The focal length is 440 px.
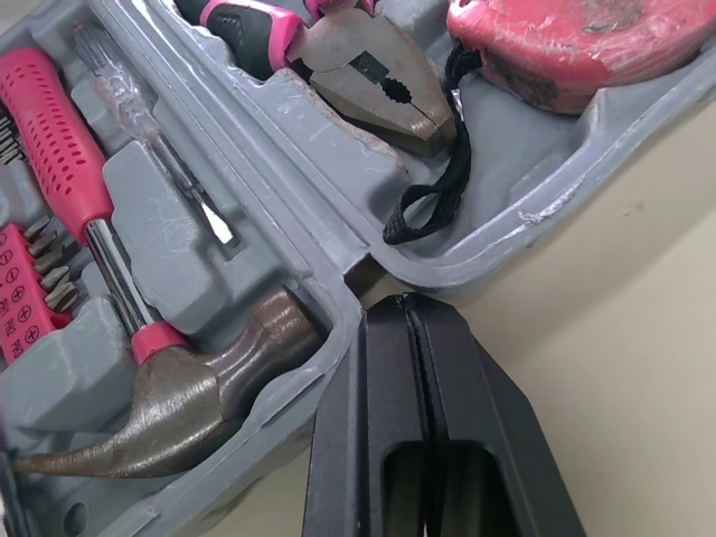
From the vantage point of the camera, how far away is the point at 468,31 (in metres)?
0.110

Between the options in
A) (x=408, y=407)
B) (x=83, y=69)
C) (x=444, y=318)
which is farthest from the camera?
(x=83, y=69)

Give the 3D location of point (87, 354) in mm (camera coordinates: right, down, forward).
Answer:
(-69, 22, 110)

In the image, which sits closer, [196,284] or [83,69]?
[196,284]

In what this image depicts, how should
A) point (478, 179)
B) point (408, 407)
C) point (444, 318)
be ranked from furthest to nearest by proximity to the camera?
point (478, 179), point (444, 318), point (408, 407)

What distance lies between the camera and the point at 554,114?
107 millimetres

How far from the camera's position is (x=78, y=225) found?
5.09 inches

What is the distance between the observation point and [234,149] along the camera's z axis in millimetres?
118

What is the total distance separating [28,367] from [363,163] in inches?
3.94

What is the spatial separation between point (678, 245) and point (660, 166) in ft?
0.064

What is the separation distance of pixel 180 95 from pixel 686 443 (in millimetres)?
152

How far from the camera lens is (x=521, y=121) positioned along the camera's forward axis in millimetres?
108

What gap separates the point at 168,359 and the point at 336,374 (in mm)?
50

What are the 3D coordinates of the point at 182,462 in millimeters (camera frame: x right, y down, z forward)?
(-38, 42, 93)

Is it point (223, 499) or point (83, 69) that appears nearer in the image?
point (223, 499)

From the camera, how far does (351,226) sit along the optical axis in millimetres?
99

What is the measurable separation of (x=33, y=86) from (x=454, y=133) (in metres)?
0.161

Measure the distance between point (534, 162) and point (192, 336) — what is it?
0.308 feet

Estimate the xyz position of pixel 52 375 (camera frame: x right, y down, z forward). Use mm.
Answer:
(-78, 27, 109)

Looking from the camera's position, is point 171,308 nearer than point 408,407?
No

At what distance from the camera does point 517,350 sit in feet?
0.315

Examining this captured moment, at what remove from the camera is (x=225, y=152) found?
0.390 ft

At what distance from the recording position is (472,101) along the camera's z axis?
11.5 cm
